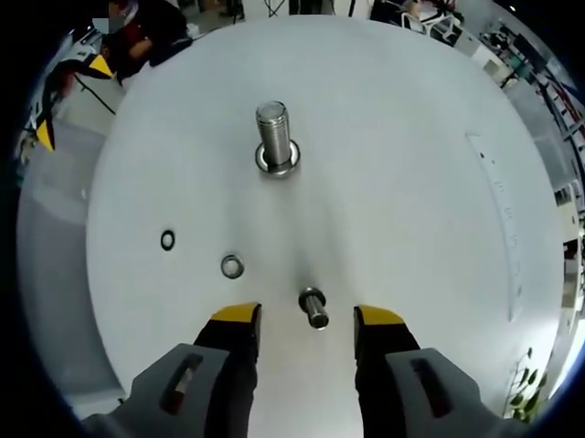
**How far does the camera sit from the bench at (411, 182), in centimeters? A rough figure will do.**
About 16 centimeters

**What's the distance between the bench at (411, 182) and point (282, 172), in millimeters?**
About 122 millimeters

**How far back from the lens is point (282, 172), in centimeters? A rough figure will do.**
About 15 centimeters

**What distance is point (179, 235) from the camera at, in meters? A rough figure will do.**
About 0.15 meters

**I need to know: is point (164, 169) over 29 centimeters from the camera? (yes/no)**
No

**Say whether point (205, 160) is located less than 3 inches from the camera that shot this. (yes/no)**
No

